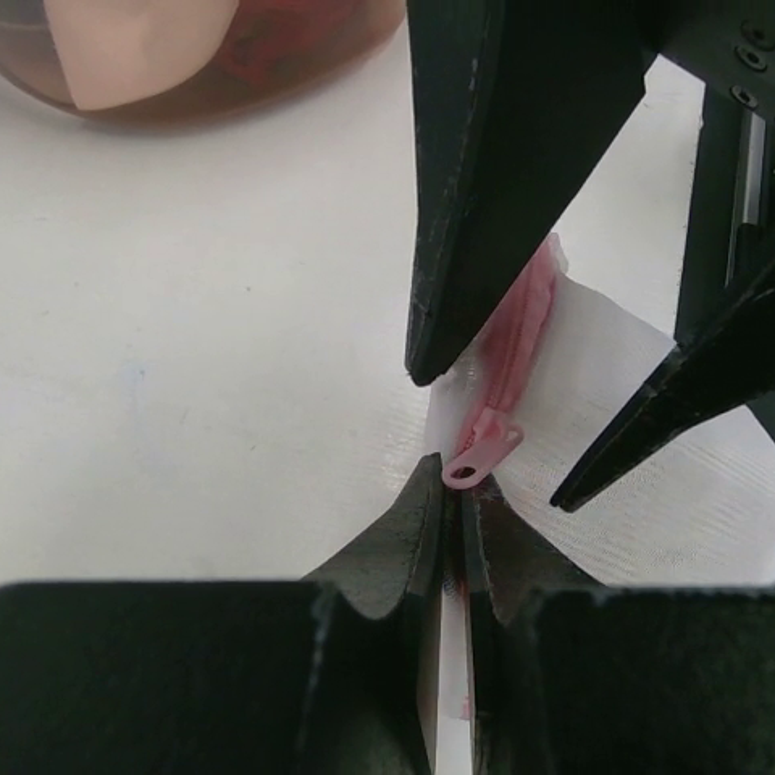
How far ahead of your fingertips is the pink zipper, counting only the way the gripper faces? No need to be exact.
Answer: Approx. 2 centimeters
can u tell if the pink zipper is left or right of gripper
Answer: Right
